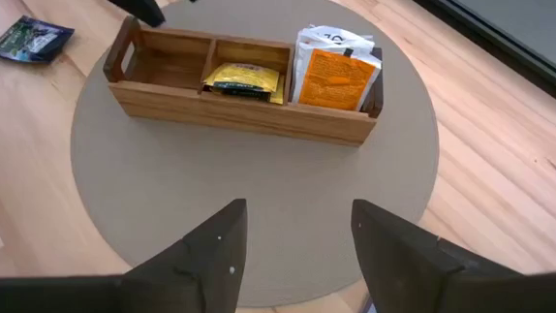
Prompt: Guess how far the brown wooden three-compartment tray seen at 242,113 is from the lens. Measure in inches. Roughly is fine. Say it as you would aloud.
Response: eleven inches

Prompt: Kindly provide the distance between the flat yellow packet seen at 244,79 and the surface at 366,59. Measure in inches. Roughly is fine. Say it as you would aloud.
Response: four inches

Prompt: Tell me the distance from the viewpoint to the flat yellow packet seen at 244,79. Measure in inches. Roughly is fine. Say it as you would aloud.
Response: eleven inches

Prompt: How far is the surface at 485,221 from where the picture was taken? Measure in inches. Roughly is fine. Say it as you would aloud.
Response: twelve inches

Prompt: Identify the one closer to the camera: the surface at 366,59 or the surface at 391,194.
Response: the surface at 366,59

